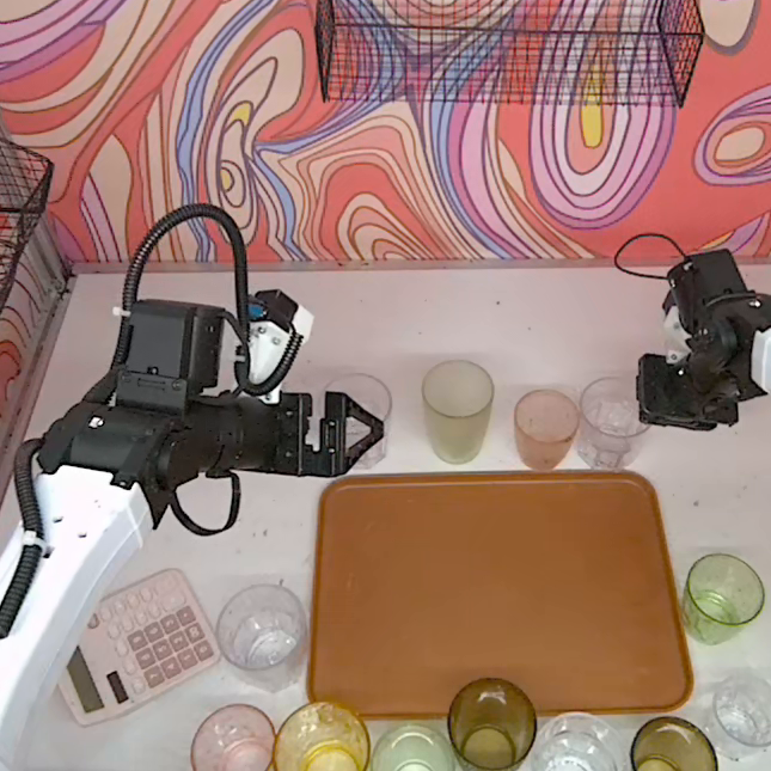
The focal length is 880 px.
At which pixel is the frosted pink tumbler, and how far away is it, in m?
(545, 421), 1.018 m
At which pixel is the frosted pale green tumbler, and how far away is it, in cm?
(458, 391), 96.3 cm
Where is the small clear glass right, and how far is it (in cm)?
(747, 716), 83.4 cm
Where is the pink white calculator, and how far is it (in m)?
(152, 635), 0.881 m
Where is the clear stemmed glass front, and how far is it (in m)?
(580, 759), 0.823 m
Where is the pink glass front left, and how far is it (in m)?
(234, 746), 0.826 m
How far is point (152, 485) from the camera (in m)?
0.55
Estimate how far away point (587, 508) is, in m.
0.98
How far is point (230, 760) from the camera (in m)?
0.82
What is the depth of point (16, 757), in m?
0.44
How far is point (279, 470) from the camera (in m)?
0.69
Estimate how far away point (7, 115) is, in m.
1.06
